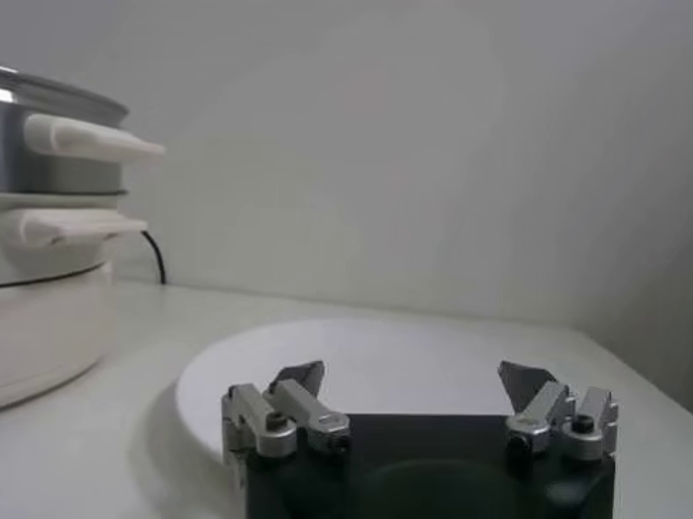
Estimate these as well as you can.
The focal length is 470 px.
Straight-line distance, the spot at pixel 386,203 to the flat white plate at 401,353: 0.27m.
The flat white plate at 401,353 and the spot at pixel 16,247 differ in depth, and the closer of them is the spot at pixel 16,247.
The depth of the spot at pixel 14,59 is 0.70m.
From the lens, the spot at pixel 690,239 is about 0.66m away.
